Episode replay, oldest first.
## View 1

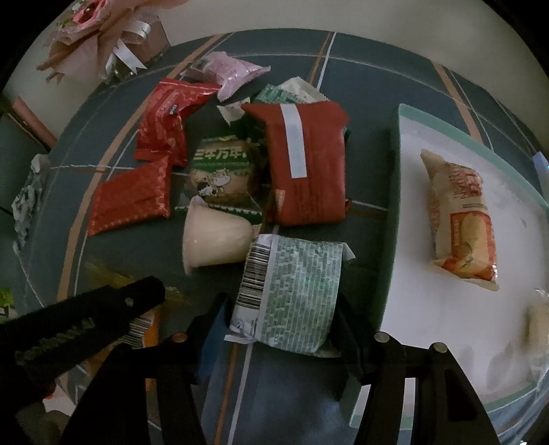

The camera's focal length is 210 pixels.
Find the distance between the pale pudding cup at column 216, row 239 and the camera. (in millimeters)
108 mm.
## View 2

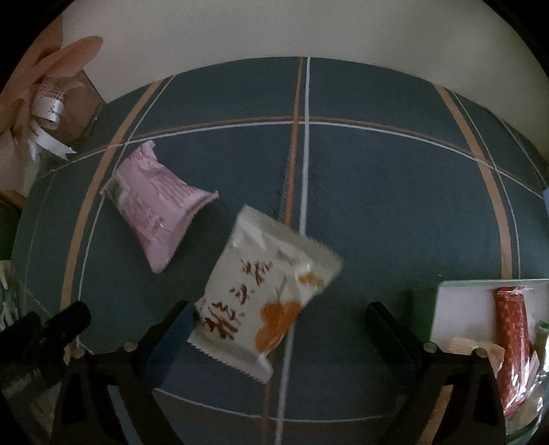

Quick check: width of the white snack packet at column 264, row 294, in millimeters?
52 mm.
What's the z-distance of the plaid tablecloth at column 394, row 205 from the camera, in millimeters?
129 mm.
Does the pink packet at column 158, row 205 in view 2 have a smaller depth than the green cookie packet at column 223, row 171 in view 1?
Yep.
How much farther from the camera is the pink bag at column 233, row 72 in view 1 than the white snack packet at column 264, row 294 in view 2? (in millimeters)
55 mm.
